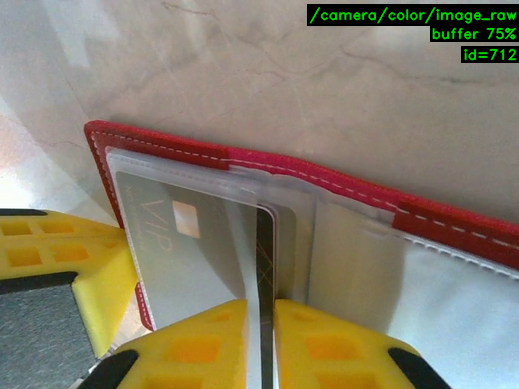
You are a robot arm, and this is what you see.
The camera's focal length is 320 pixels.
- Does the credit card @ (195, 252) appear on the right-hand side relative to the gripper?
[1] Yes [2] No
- [2]
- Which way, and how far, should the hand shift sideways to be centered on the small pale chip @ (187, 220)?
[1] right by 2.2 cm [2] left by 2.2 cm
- [2]
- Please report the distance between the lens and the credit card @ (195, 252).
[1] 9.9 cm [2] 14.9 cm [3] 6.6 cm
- [1]
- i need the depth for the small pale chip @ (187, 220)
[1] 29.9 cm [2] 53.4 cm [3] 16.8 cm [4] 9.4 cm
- [4]
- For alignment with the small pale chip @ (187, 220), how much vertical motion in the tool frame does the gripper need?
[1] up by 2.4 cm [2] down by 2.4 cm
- [1]
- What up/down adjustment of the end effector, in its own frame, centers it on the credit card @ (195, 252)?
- up by 1.3 cm
